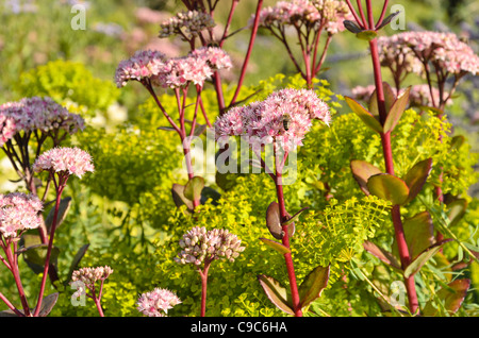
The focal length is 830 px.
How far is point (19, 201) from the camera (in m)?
0.70
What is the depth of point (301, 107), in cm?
64.4
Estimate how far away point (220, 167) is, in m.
0.85
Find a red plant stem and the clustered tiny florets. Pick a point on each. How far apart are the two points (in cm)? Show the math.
Red plant stem: pixel (390, 170), depth ~ 74.3 cm
Clustered tiny florets: pixel (208, 246), depth ~ 66.2 cm
Offset in the image plane ~ 17.1 cm
Depth offset = 74.3 - 66.2 = 8.1 cm
Straight-line distance = sqrt(offset in the image plane**2 + depth offset**2) = sqrt(17.1**2 + 8.1**2) = 18.9 cm
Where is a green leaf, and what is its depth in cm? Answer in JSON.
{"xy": [424, 258], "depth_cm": 73.2}
